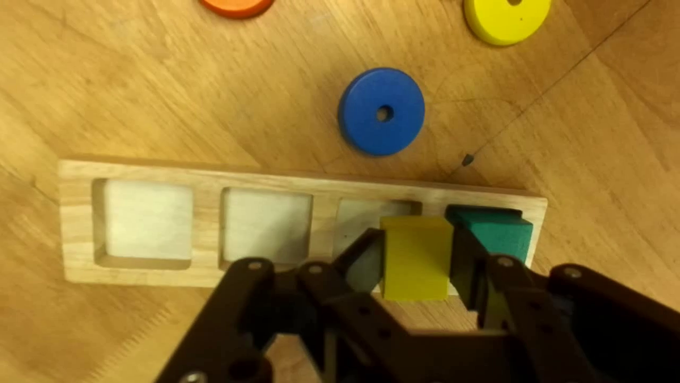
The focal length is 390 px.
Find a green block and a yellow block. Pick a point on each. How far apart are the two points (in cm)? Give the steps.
Green block: at (502, 231), depth ~ 17.4 cm
Yellow block: at (417, 266), depth ~ 15.5 cm
Offset across the image ~ 4.3 cm
Depth offset = 17.4 - 15.5 = 1.9 cm
Straight-line distance = sqrt(offset across the image**2 + depth offset**2) = sqrt(4.3**2 + 1.9**2) = 4.7 cm
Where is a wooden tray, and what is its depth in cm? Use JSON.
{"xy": [255, 178], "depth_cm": 16.4}
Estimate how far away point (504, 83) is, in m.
0.18
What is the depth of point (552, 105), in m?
0.19
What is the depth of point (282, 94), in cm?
17.0
